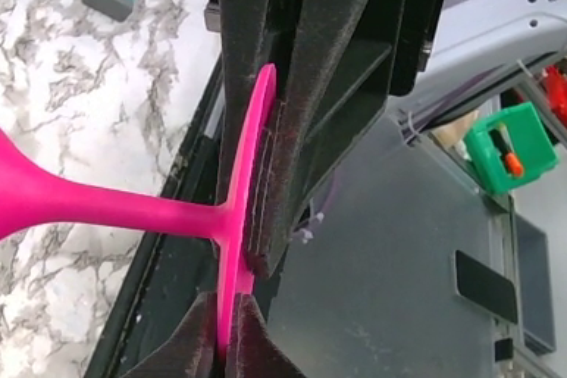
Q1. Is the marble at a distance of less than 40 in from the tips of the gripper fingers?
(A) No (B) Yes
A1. B

